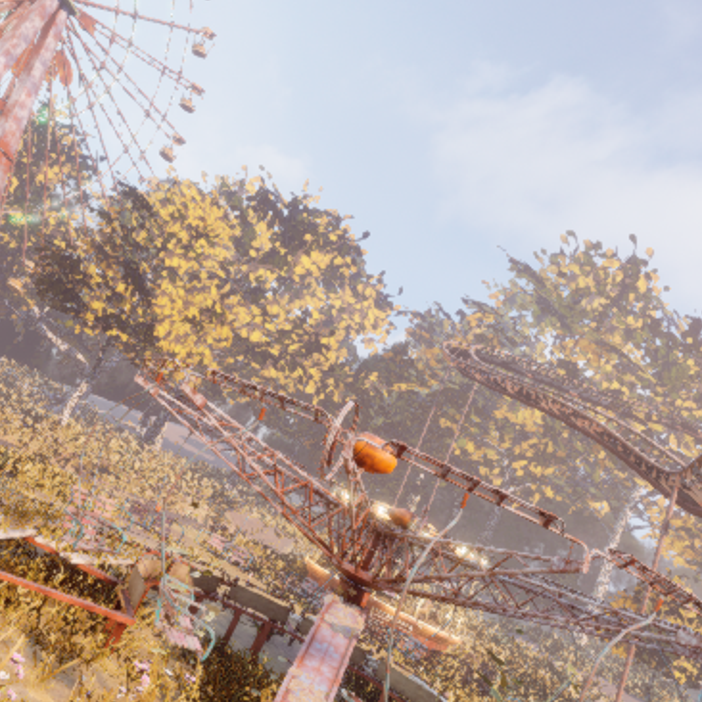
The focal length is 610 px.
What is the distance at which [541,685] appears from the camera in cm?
3215

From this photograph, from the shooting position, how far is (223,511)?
4636 cm

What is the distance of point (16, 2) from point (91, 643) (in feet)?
152

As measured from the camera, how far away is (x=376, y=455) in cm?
738

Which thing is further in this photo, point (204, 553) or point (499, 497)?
point (204, 553)

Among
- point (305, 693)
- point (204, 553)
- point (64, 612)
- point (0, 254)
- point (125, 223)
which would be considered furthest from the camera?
point (0, 254)

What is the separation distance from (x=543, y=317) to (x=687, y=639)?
213 feet

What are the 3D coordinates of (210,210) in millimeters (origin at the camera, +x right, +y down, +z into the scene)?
(-9589, -9534, 39584)

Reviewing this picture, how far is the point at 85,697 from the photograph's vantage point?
720 centimetres

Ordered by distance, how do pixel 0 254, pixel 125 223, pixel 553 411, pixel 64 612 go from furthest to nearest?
pixel 0 254 > pixel 125 223 > pixel 553 411 > pixel 64 612

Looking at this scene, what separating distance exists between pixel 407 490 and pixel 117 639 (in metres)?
67.6

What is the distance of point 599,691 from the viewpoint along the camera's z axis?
41.2m

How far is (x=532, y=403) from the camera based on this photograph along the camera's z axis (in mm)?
34149

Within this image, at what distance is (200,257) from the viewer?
1674 inches

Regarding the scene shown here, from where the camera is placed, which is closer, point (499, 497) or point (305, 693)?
point (499, 497)

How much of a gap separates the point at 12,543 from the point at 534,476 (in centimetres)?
6852

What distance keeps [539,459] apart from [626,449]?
37.7 m

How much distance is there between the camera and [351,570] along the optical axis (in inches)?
414

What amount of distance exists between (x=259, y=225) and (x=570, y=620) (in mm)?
50736

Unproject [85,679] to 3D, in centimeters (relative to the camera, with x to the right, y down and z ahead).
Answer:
(-336, 408, 761)

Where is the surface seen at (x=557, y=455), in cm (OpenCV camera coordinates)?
(1911, 965, 6288)

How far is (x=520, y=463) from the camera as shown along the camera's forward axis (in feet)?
223

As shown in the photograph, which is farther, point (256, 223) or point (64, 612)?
point (256, 223)
